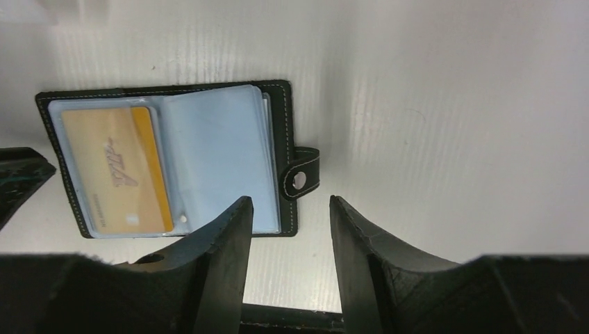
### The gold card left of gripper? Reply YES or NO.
YES

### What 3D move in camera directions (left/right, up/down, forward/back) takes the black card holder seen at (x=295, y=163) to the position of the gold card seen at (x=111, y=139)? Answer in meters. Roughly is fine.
left: 0.11 m, then up: 0.02 m, then forward: 0.03 m

